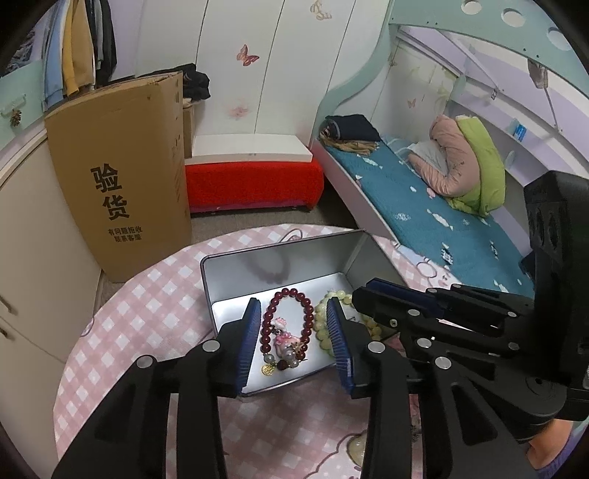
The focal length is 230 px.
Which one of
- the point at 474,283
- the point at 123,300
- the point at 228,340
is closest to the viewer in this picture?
the point at 228,340

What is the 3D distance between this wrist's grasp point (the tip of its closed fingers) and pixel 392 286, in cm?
7.0

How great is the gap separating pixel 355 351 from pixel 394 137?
190.6cm

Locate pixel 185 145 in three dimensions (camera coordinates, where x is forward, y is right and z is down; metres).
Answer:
(0.913, -0.522, -0.480)

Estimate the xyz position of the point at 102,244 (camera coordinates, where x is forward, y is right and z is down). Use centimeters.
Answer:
(68.1, -79.0, -1.1)

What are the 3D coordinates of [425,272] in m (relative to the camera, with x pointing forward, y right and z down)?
(0.278, 0.180, 0.035)

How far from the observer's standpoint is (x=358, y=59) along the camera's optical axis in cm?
104.0

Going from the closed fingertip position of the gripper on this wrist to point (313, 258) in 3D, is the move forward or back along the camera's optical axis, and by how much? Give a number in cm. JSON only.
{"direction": "forward", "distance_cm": 7.1}

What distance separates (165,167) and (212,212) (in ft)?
2.304

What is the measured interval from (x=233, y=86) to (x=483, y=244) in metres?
1.662

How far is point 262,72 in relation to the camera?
100.6cm

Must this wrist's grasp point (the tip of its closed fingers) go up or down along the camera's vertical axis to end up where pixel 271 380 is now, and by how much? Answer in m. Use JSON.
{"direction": "down", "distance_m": 0.072}

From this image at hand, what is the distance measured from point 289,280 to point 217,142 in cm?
117.6

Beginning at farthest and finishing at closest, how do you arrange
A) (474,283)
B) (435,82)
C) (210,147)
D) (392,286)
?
(435,82)
(210,147)
(474,283)
(392,286)

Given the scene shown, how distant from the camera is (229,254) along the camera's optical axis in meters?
0.154

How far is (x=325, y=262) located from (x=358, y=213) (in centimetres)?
90.3

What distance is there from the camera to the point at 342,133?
1.166m

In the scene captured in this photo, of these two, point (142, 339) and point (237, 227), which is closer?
point (142, 339)

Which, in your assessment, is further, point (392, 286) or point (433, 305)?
point (392, 286)

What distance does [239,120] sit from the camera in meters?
1.199

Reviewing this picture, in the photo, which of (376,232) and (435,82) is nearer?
(376,232)

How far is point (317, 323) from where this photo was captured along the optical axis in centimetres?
19.8

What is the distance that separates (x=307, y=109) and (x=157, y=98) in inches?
42.16

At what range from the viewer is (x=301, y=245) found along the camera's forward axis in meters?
0.179

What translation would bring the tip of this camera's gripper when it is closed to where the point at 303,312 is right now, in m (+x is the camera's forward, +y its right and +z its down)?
(0.077, 0.007, 0.026)

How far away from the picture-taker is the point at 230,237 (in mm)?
254

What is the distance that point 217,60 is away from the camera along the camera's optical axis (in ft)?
2.855
